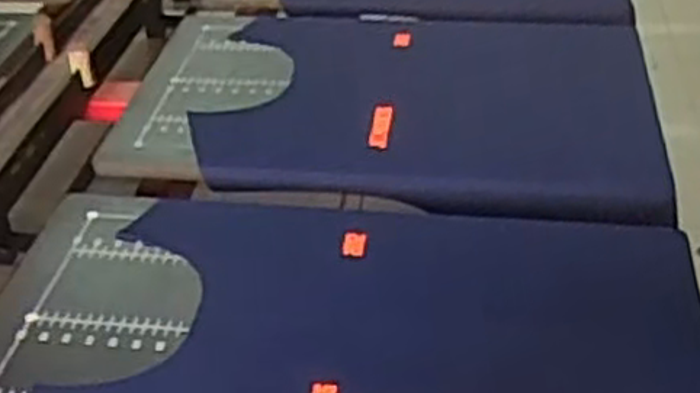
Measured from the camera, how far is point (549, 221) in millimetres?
1031

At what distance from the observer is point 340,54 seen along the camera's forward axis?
1415 mm

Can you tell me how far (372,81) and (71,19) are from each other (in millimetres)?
522

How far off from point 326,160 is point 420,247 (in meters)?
0.201

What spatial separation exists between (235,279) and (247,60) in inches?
19.62

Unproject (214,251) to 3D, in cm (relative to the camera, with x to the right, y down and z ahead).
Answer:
(-13.1, 5.3, 100.5)

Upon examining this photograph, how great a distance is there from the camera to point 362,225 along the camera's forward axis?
1.027 m

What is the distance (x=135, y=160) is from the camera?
3.831 ft

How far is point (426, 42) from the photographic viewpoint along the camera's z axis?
1.379 m

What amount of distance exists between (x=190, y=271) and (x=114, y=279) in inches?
2.81

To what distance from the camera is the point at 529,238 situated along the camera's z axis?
1.008 meters

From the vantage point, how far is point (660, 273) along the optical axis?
0.923 meters

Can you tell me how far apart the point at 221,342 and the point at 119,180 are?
0.330 m

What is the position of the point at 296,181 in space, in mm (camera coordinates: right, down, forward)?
(-58, -16, 1130)

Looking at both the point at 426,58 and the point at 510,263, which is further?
the point at 426,58

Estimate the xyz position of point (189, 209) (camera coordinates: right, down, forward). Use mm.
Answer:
(-166, 13, 1076)

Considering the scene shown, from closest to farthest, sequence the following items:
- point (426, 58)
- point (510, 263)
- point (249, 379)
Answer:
point (249, 379)
point (510, 263)
point (426, 58)

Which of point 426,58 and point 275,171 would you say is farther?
point 426,58

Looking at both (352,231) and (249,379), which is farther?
(352,231)

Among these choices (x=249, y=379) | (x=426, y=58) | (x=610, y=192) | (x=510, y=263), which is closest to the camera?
(x=249, y=379)

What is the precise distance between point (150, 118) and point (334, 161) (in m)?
0.248

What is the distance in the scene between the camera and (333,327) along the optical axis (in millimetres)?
901

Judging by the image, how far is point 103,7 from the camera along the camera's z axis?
1.561 m
